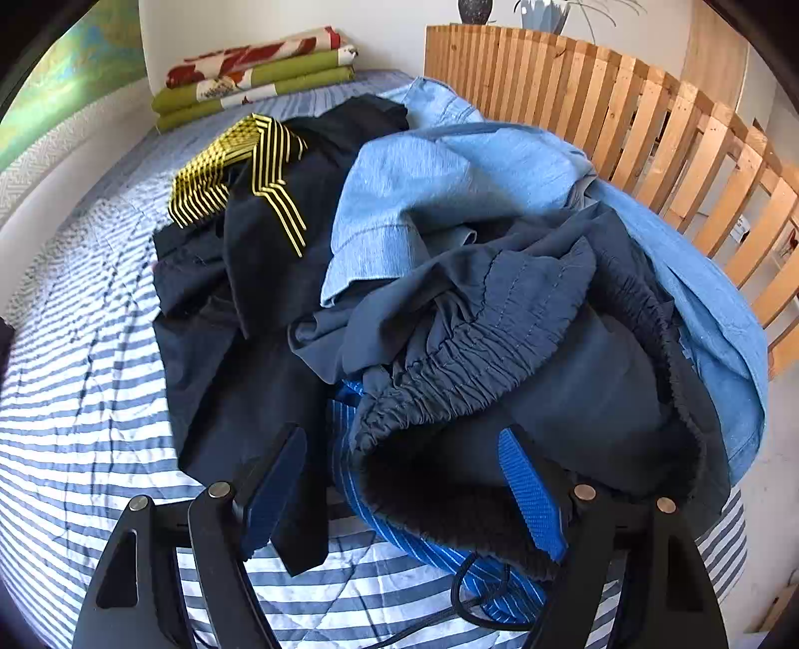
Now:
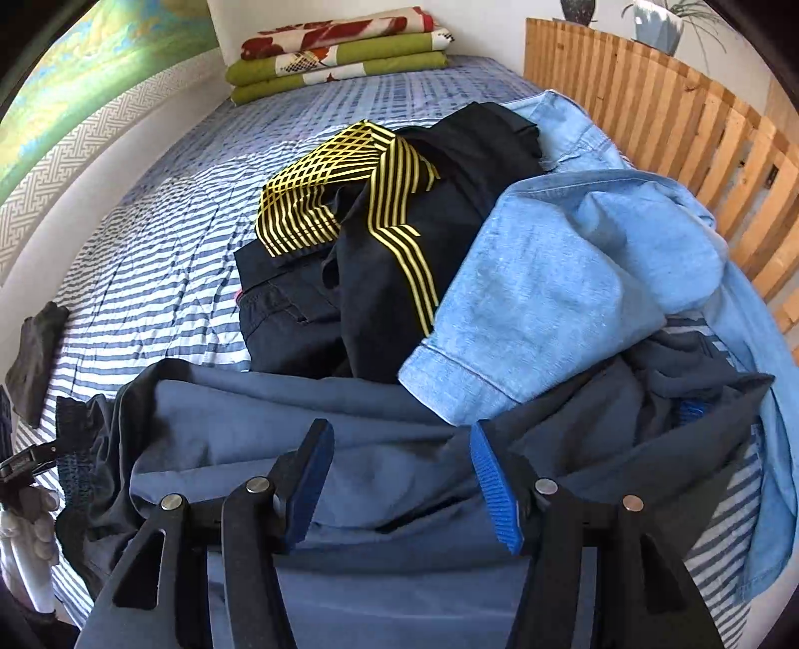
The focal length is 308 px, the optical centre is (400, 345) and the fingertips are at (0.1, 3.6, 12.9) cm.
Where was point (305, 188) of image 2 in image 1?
[207, 172]
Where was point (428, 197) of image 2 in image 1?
[300, 165]
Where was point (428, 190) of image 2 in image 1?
[300, 159]
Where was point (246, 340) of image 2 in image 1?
[157, 290]
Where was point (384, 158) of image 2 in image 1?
[263, 136]
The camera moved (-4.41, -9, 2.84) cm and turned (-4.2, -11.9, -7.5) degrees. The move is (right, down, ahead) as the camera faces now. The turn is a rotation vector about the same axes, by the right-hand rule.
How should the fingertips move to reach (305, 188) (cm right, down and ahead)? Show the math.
In image 1: (207, 172)
Lens distortion: too large to triangulate
Estimated depth ≈ 22.8 cm
Right of the camera ≈ -8.0 cm
Down from the camera ≈ -13.3 cm
From the fingertips = (right, down, depth) - fingertips = (-8.0, -13.3, 22.8) - (0.1, 3.6, 12.9) = (-8.1, -16.9, 9.9) cm
Between the fingers? no
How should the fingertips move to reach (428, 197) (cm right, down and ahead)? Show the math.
In image 1: (300, 165)
Lens distortion: too large to triangulate
Estimated depth ≈ 22.6 cm
Right of the camera ≈ 2.3 cm
Down from the camera ≈ -11.8 cm
From the fingertips = (right, down, depth) - fingertips = (2.3, -11.8, 22.6) - (0.1, 3.6, 12.9) = (2.2, -15.4, 9.7) cm
Between the fingers? no
